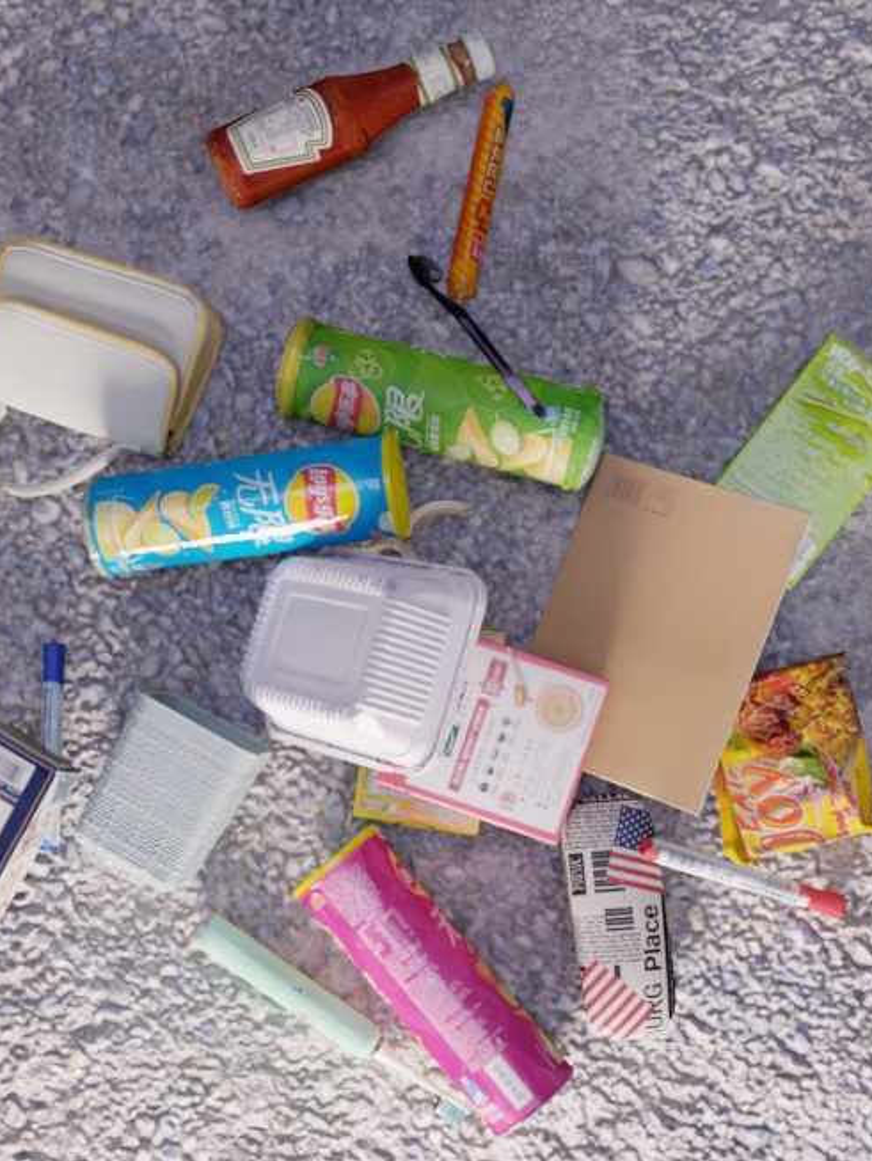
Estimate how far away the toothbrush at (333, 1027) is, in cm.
110.9
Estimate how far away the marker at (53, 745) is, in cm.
114.4
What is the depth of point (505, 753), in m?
1.05
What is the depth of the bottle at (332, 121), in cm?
113.0
